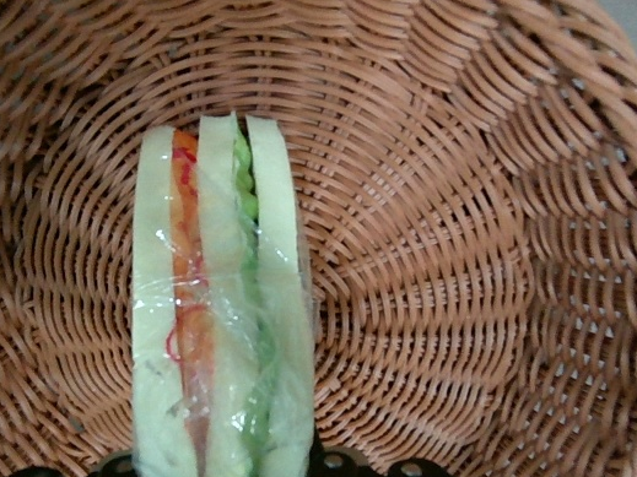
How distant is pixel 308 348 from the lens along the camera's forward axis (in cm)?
12.4

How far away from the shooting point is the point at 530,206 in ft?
0.62

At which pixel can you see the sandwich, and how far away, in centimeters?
(221, 331), 11.8 centimeters

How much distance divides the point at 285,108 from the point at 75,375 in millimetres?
153

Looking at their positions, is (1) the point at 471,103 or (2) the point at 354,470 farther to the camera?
(1) the point at 471,103

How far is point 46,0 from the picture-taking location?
0.506 ft

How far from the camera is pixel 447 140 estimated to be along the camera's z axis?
0.19 m

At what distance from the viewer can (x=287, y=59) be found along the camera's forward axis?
0.587 ft

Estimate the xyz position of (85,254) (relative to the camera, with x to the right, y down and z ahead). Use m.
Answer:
(-0.103, 0.007, 0.208)

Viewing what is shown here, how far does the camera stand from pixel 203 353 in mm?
116

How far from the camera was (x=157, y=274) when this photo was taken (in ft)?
0.40

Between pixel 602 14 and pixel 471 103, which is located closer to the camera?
pixel 602 14

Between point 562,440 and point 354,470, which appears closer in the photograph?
point 354,470

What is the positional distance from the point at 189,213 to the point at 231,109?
0.243ft

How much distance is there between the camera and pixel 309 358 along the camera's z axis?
124 millimetres

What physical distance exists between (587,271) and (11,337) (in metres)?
0.24

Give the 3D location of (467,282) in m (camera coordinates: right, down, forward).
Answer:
(0.063, 0.019, 0.204)

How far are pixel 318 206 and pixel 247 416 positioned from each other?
10.4 cm
